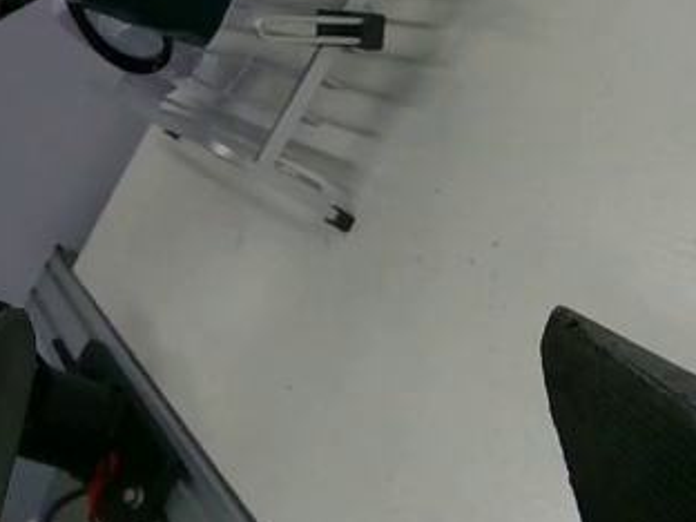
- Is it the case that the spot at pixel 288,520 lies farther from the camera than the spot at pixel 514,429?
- yep
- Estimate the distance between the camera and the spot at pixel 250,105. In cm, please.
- approx. 67.1 cm
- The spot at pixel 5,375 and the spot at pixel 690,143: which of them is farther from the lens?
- the spot at pixel 690,143
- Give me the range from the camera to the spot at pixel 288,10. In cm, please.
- approx. 68.0 cm
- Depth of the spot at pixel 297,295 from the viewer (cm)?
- approx. 52.9 cm
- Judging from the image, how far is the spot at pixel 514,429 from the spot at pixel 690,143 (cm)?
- approx. 13.7 cm
